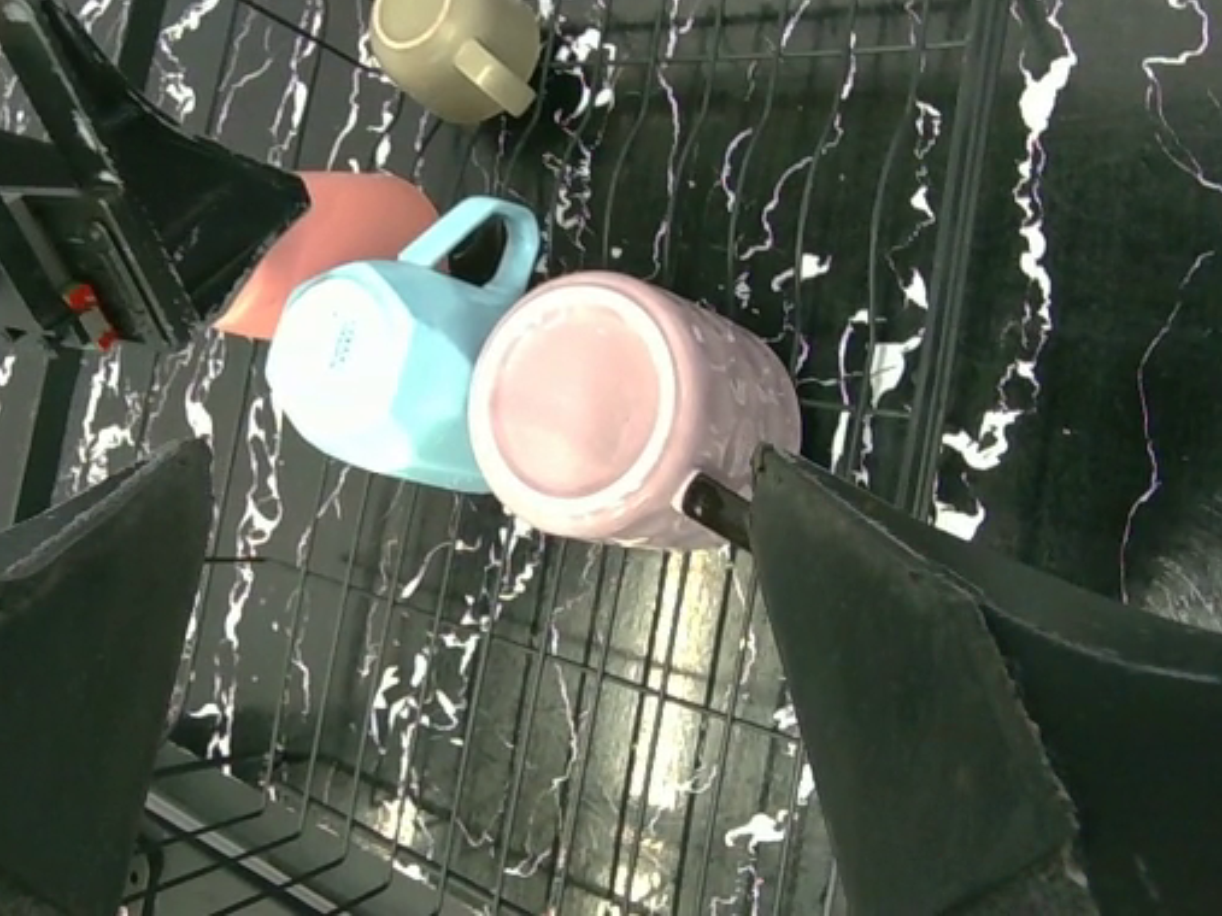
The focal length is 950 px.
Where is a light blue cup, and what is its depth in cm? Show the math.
Location: (374, 348)
Edges: (288, 305), (479, 345)
Span in the image = sqrt((479 - 288)**2 + (345 - 305)**2) = 195 px
Physical span ~ 6.7 cm
Depth = focal length * physical span / span in the image = 950 * 6.7 / 195 = 32.6 cm
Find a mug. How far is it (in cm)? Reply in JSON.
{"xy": [451, 34], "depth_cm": 38.7}
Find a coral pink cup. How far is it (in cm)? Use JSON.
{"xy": [365, 215], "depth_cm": 39.0}
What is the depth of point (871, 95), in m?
0.365
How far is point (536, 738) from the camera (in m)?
0.396
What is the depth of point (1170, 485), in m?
0.294
